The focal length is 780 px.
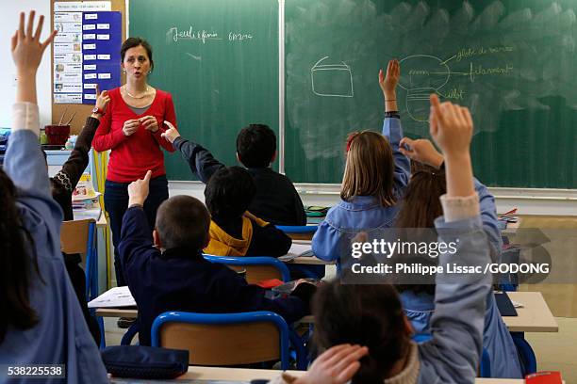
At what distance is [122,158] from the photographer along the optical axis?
15.8ft

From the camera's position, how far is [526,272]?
5590mm

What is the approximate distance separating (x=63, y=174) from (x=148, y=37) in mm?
3387

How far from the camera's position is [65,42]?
21.3ft

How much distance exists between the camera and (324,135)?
5.95 m

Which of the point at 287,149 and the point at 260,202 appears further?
the point at 287,149

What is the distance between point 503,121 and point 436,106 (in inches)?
178

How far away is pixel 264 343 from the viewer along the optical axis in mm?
2451

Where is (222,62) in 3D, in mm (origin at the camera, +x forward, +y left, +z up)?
(6051, 513, 1000)

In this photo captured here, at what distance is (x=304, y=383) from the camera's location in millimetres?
1338

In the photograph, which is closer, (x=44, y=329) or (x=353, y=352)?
(x=353, y=352)

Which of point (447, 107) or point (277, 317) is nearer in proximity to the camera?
point (447, 107)

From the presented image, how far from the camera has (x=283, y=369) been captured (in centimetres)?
250

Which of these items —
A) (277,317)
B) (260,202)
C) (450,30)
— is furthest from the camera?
(450,30)

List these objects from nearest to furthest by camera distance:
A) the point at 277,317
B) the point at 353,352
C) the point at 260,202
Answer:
1. the point at 353,352
2. the point at 277,317
3. the point at 260,202

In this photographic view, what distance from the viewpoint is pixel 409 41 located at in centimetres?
572

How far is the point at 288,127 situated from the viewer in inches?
236

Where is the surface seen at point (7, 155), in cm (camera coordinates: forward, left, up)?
(157, 56, 7)

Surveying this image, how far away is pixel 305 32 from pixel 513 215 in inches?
81.5

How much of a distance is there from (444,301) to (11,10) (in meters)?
6.07

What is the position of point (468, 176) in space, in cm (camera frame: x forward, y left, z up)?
(138, -32, 3)

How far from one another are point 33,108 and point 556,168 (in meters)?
4.69

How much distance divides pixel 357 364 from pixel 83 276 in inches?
68.7
